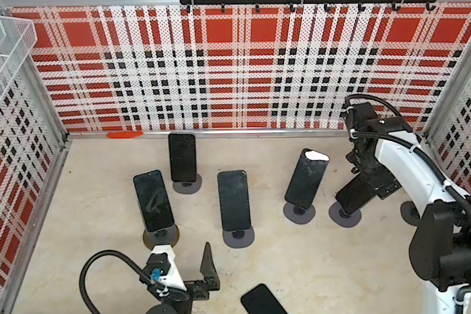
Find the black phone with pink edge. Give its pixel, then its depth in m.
(309, 171), 0.970 m
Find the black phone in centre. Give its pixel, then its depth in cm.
(234, 204), 93.8 cm
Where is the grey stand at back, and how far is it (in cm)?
(186, 187), 110.5 cm
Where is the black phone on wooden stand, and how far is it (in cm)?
(152, 190), 91.8 cm
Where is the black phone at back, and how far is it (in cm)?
(183, 147), 101.1 cm
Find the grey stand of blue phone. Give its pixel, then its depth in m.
(339, 217), 1.034 m
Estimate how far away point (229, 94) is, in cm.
118.2
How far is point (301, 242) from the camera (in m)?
1.004
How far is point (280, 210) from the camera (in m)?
1.053
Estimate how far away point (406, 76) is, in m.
1.126
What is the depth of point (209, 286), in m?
0.726
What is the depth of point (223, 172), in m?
0.928
